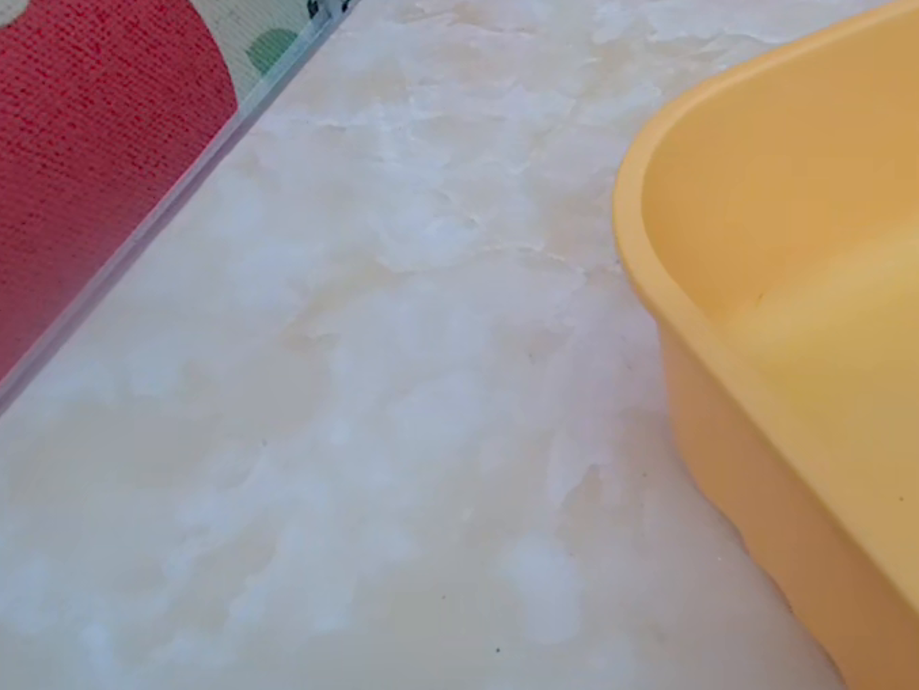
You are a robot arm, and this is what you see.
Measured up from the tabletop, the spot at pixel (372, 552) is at zero centimetres.
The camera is seventeen centimetres above the tabletop.
